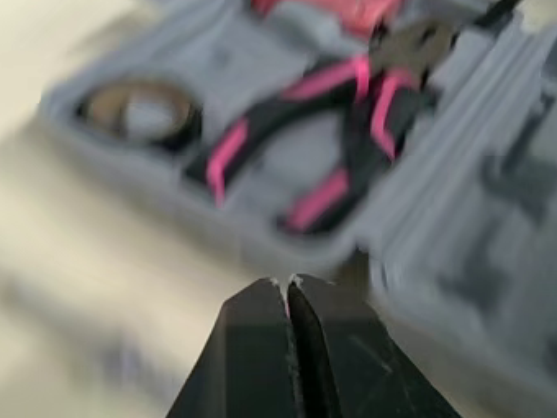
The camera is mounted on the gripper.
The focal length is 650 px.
i need the depth for the point at x=107, y=389 6.3 inches
i need the depth for the point at x=507, y=386 6.5 inches
i need the depth for the point at x=202, y=369 2.8 inches
i need the depth for the point at x=439, y=89 10.0 inches
